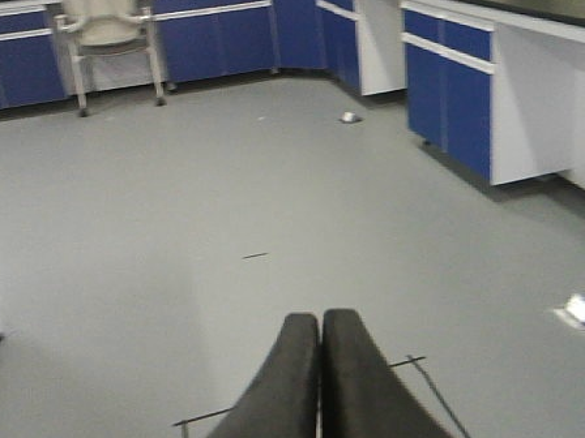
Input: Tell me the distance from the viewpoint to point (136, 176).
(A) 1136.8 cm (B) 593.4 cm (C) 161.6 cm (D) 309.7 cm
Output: D
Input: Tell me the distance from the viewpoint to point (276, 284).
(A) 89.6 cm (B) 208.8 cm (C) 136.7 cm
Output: B
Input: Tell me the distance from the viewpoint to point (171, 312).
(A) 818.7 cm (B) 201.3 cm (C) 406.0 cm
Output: B
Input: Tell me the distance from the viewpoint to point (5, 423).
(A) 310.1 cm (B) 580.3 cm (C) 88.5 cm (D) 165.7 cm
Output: D
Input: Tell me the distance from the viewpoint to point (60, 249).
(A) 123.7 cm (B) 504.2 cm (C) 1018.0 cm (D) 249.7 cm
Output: D
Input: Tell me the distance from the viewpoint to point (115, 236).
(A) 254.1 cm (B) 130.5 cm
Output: A
